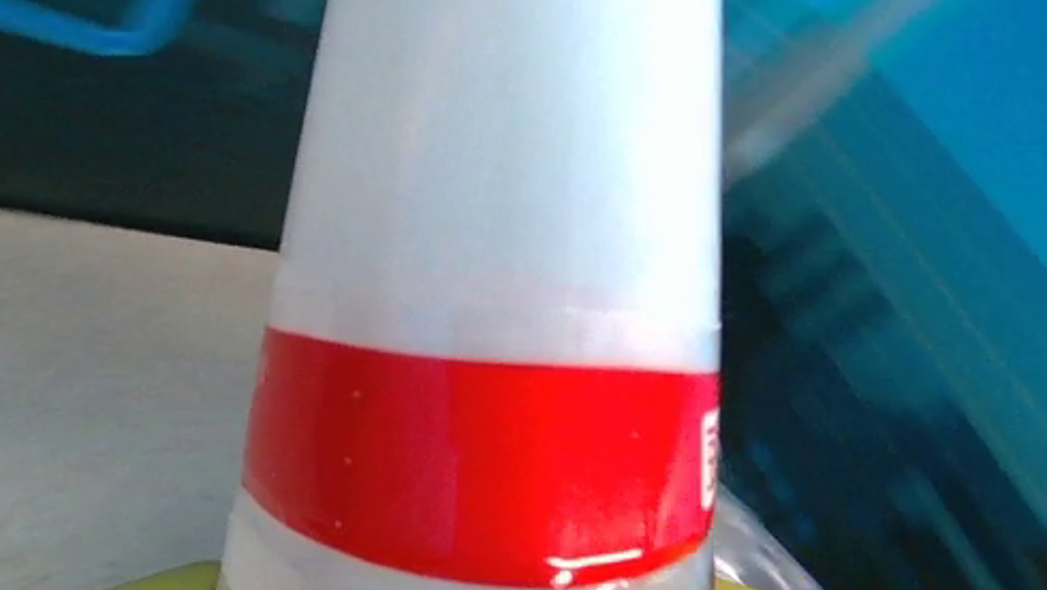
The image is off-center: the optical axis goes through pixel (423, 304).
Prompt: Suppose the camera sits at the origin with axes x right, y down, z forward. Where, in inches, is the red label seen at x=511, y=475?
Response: (0.3, 0.5, 2.4)

